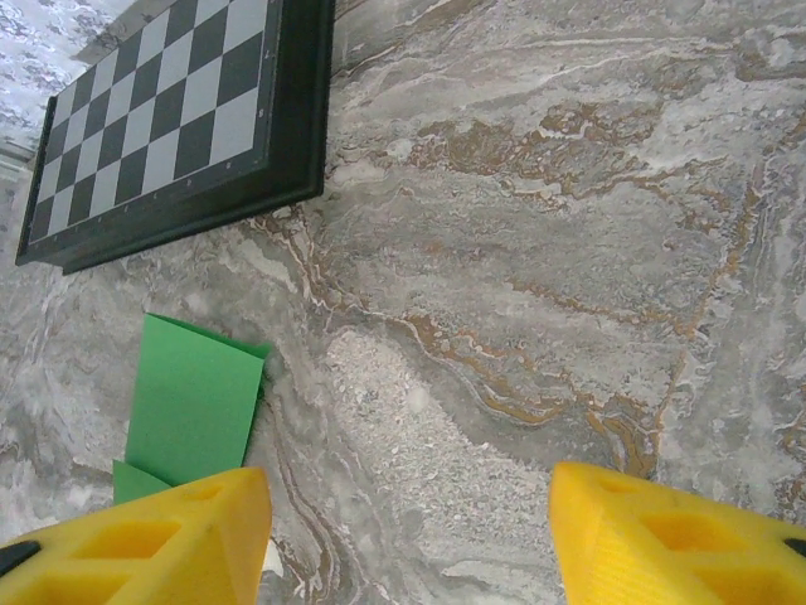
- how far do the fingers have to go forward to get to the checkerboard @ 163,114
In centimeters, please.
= 30.6
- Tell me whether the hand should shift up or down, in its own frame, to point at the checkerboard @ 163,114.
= up
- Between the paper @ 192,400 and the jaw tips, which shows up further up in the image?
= the paper @ 192,400
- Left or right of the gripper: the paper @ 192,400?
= left
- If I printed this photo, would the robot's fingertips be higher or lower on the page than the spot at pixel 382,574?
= higher
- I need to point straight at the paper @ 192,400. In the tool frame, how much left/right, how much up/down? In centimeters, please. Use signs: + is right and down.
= (-13.6, 11.7)
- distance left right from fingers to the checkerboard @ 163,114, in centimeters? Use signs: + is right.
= -17.3
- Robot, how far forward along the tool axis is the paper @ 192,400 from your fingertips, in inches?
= 7.4
